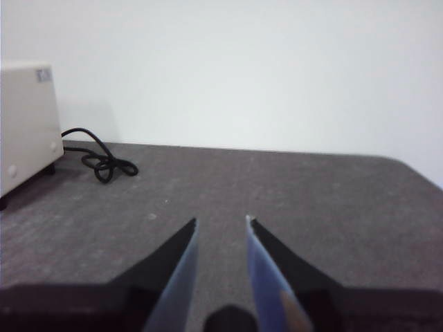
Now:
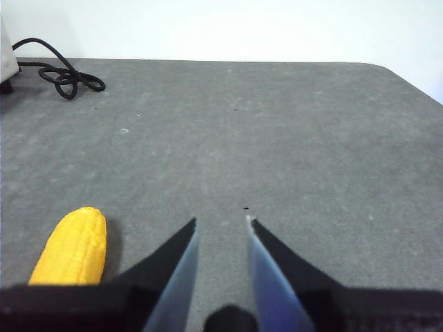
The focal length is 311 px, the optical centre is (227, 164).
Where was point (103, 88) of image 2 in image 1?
[136, 173]
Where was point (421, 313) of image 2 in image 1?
on the gripper
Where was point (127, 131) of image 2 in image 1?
[155, 217]
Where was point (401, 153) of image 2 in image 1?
[423, 254]
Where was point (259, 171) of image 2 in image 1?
hidden
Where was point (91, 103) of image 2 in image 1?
[124, 187]
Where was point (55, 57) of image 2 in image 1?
[96, 143]
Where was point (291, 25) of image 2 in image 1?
[310, 121]
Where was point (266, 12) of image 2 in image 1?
[286, 110]
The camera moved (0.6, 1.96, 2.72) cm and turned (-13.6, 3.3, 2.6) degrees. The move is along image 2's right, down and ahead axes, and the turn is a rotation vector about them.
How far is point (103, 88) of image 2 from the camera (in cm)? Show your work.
Match in image 1: (136, 173)
Lens distortion: small
With the camera's turn undone = (136, 173) rotated by (13.6, -3.3, -2.6) degrees = (113, 102)
Disparity in y = 102 - 88 = 14 px
Pixels from centre = 102 - 164 = -62 px
Depth = (focal length * move down - pixels from centre * move ahead) / disparity = (311 * 1.96 - (-62) * 2.72) / 14 = (609.56 - (-168.64)) / 14 = 778.2 / 14 = 55.6 cm
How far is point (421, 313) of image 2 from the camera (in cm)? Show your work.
Match in image 1: it moves with the camera, so can't triangulate
Depth by eye ~ 5.3 cm
